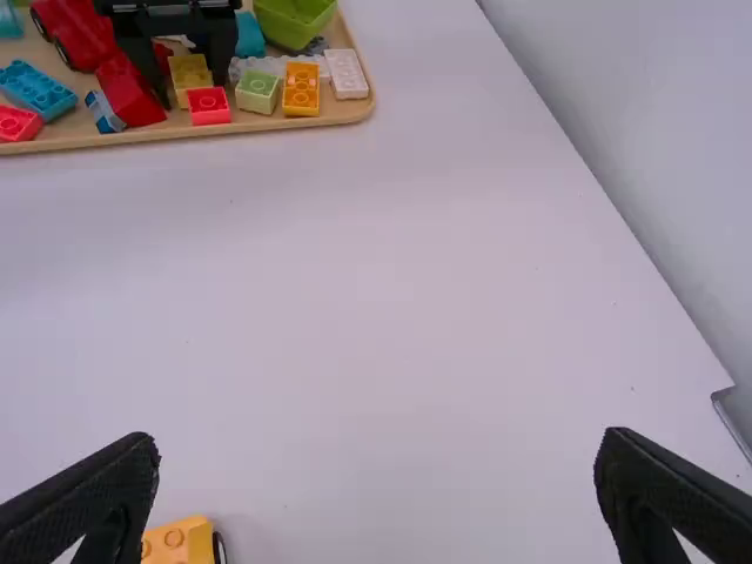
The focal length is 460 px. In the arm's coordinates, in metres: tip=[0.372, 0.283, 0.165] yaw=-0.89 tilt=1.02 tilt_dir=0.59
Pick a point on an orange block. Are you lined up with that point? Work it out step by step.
Orange block: at (302, 89)
Where the gripper would land if it went straight down: (329, 534)
Offset right in the image ~ -0.045 m
Offset up in the image ~ 0.356 m
Image right, in the arm's axes = (cos(yaw), sin(yaw)) = (cos(-0.89), sin(-0.89)) = (0.629, -0.777)
Image up, in the arm's axes = (-sin(yaw), cos(yaw)) = (0.777, 0.629)
Move = offset right * image right + offset up * image up = -0.045 * (0.629, -0.777) + 0.356 * (0.777, 0.629) = (0.248, 0.259) m
New position = tip + move = (0.372, 0.283) + (0.248, 0.259) = (0.620, 0.542) m
Distance to move = sqrt(0.248**2 + 0.259**2) = 0.359 m
Lined up (within 0.02 m)? 0.359 >= 0.02, so no
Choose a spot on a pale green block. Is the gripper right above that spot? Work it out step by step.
Pale green block: at (256, 93)
Where the gripper would land if it went straight down: (329, 534)
Offset right in the image ~ -0.085 m
Offset up in the image ~ 0.345 m
Image right, in the arm's axes = (cos(yaw), sin(yaw)) = (cos(-0.89), sin(-0.89)) = (0.629, -0.777)
Image up, in the arm's axes = (-sin(yaw), cos(yaw)) = (0.777, 0.629)
Move = offset right * image right + offset up * image up = -0.085 * (0.629, -0.777) + 0.345 * (0.777, 0.629) = (0.215, 0.283) m
New position = tip + move = (0.372, 0.283) + (0.215, 0.283) = (0.587, 0.566) m
Distance to move = sqrt(0.215**2 + 0.283**2) = 0.355 m
Lined up (within 0.02 m)? 0.355 >= 0.02, so no
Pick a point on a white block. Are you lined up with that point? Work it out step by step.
White block: at (347, 73)
Where the gripper would land if it went straight down: (329, 534)
Offset right in the image ~ -0.005 m, ignoring height (the point only appears right of the landing spot because of the viewpoint)
Offset up in the image ~ 0.403 m
Image right, in the arm's axes = (cos(yaw), sin(yaw)) = (cos(-0.89), sin(-0.89)) = (0.629, -0.777)
Image up, in the arm's axes = (-sin(yaw), cos(yaw)) = (0.777, 0.629)
Move = offset right * image right + offset up * image up = -0.005 * (0.629, -0.777) + 0.403 * (0.777, 0.629) = (0.310, 0.257) m
New position = tip + move = (0.372, 0.283) + (0.310, 0.257) = (0.682, 0.540) m
Distance to move = sqrt(0.310**2 + 0.257**2) = 0.403 m
Lined up (within 0.02 m)? 0.403 >= 0.02, so no
